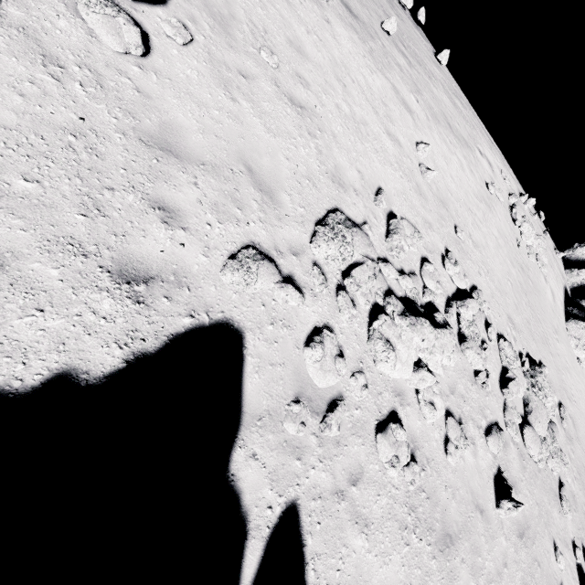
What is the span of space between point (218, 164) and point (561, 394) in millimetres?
18109

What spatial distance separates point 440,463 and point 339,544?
3.43 metres

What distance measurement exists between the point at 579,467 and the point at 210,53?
20.5 m

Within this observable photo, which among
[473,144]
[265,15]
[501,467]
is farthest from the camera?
[473,144]

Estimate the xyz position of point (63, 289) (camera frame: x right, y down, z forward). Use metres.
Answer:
(-2.53, -0.04, 3.23)

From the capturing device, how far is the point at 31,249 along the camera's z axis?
3148 millimetres

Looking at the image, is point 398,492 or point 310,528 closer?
point 310,528

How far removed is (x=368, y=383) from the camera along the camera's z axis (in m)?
5.90

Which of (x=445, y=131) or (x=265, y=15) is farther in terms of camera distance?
(x=445, y=131)

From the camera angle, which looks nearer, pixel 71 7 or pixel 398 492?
pixel 71 7

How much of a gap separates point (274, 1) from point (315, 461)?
450 inches

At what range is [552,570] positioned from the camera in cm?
880

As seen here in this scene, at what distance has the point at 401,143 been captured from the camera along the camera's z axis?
34.6 feet

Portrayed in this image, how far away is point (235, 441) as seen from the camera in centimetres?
393

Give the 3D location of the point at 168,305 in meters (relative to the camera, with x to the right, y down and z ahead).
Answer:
(-1.65, 0.18, 3.89)

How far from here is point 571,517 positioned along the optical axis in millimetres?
10523

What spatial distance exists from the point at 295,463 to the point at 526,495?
30.2 ft

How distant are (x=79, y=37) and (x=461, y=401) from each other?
1085cm

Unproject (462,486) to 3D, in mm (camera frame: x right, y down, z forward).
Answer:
(4071, 4638, 6984)

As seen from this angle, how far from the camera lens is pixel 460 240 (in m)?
11.2

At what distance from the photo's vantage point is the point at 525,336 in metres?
12.6

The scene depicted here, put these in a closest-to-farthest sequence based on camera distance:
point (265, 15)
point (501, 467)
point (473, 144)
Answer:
point (265, 15)
point (501, 467)
point (473, 144)

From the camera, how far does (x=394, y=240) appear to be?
778 centimetres
